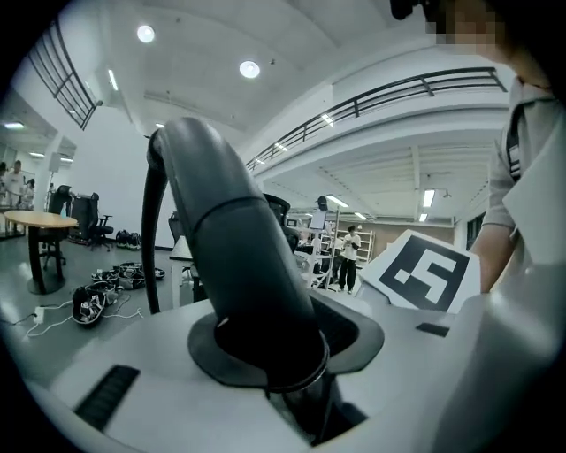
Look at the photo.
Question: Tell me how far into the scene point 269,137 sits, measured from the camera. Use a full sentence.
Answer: In this image, the depth of point 269,137 is roughly 502 cm.

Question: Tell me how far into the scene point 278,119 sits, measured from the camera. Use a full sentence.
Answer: In this image, the depth of point 278,119 is roughly 397 cm.

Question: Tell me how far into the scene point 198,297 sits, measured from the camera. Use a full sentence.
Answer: In this image, the depth of point 198,297 is roughly 71 cm.

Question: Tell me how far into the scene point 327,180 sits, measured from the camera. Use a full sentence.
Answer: In this image, the depth of point 327,180 is roughly 299 cm.

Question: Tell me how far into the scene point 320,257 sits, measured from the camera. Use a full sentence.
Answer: In this image, the depth of point 320,257 is roughly 217 cm.

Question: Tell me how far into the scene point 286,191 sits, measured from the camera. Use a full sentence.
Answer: In this image, the depth of point 286,191 is roughly 497 cm.

